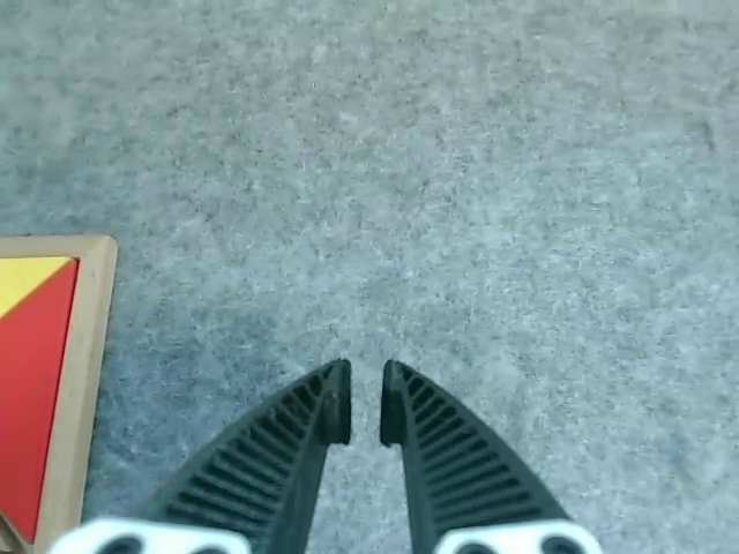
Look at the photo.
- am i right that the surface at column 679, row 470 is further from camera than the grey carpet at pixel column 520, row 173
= No
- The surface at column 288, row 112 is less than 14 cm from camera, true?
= No
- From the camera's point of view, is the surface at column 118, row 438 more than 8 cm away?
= Yes
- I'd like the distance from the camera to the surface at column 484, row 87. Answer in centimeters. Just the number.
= 23.4
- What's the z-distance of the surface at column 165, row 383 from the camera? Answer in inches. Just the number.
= 7.4
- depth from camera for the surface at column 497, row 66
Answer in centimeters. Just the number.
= 23.8
